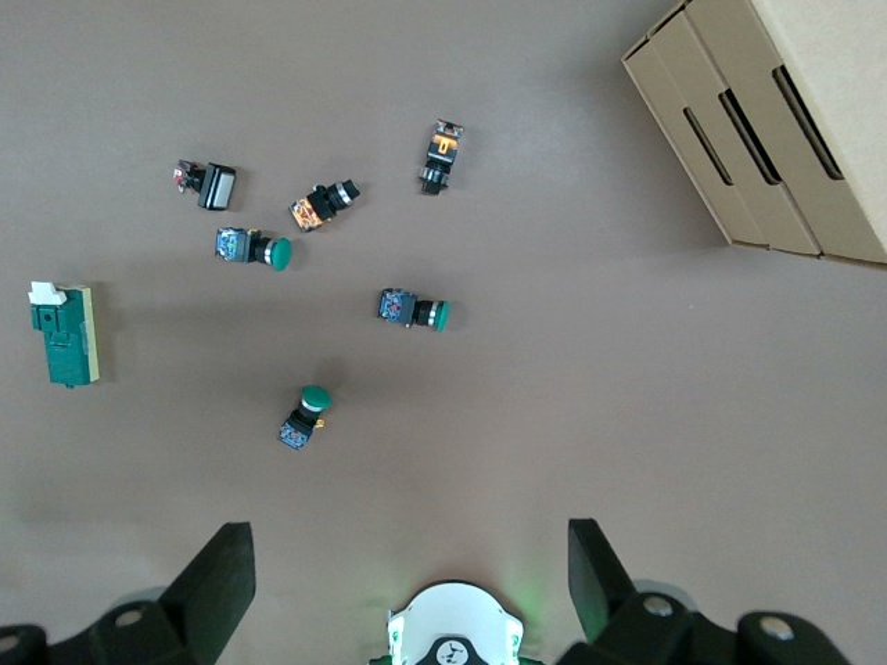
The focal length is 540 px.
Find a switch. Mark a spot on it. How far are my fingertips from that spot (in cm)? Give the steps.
Where the fingertips would meet: at (411, 529), depth ~ 16.4 cm
Switch: at (63, 334), depth ~ 63.3 cm
Ahead = object depth - fingertip depth = 63.3 - 16.4 = 46.9 cm
Right of the fingertips ~ -44.7 cm
Down from the fingertips ~ -6.0 cm
Distance = sqrt(ahead**2 + right**2 + down**2) = sqrt(46.9**2 + (-44.7)**2 + (-6.0)**2) = 65.1 cm
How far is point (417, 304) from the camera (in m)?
0.628
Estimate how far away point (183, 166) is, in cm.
60.1
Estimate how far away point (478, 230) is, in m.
0.622
